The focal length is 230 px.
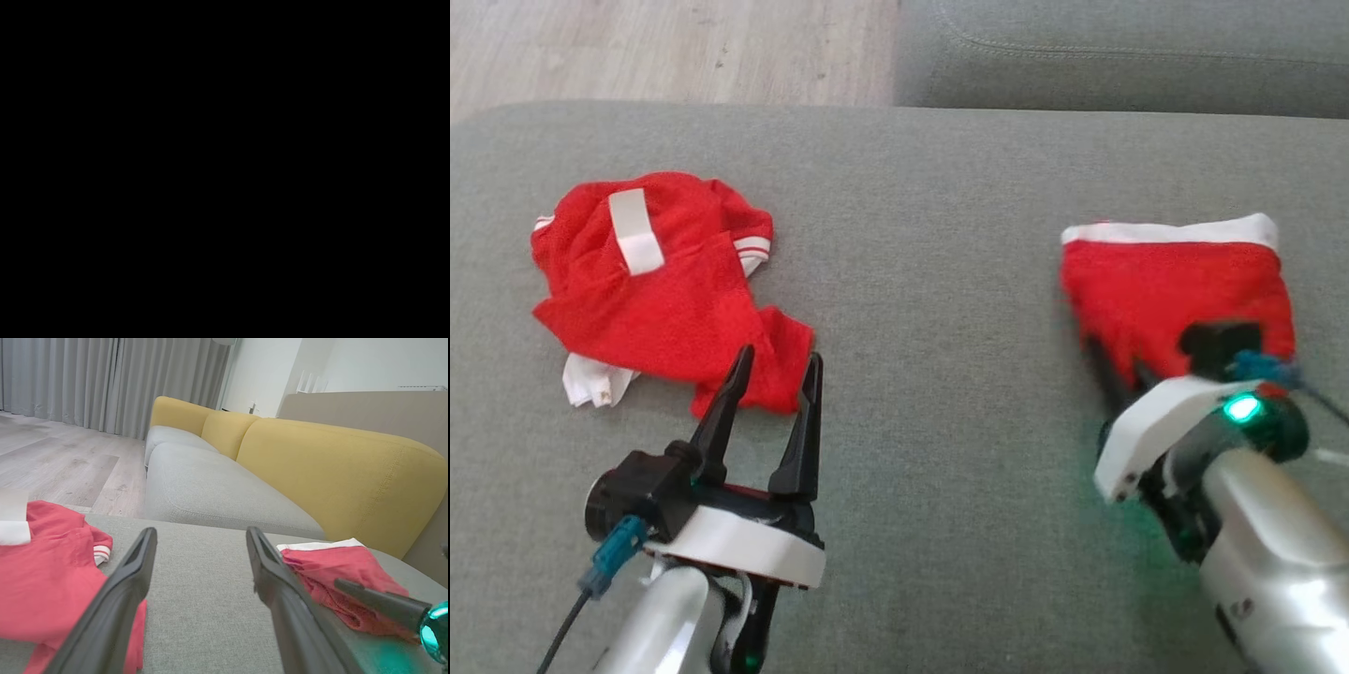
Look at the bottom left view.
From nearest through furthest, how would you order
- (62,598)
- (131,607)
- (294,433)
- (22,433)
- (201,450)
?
(131,607) < (62,598) < (294,433) < (201,450) < (22,433)

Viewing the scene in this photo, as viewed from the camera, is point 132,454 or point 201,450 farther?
point 132,454

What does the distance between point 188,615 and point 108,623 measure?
18.4cm

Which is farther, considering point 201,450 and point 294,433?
point 201,450

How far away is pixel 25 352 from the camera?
8.189 feet

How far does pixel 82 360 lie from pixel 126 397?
0.67 metres

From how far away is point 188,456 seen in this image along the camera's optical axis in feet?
3.61

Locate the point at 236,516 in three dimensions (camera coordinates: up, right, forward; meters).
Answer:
(-0.030, 0.036, 0.664)

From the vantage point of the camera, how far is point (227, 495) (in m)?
0.73

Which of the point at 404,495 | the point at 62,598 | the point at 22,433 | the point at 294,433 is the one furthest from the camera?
the point at 22,433

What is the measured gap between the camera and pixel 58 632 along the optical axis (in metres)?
0.13

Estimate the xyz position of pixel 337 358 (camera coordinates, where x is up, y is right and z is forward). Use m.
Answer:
(1.072, 0.826, 1.757)

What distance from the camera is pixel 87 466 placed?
1.64 m

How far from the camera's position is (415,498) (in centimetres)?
75.7

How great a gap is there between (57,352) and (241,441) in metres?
2.80

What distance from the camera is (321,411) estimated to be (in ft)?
4.82

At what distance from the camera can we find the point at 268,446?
52.73 inches

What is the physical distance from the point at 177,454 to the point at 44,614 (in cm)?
101.7

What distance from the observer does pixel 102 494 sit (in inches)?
50.07

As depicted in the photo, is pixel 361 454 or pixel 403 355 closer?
pixel 361 454

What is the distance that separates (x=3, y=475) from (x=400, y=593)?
5.547ft

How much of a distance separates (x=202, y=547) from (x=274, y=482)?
91.2 centimetres

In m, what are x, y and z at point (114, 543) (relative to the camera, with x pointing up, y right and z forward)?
(-0.052, -0.150, 0.297)
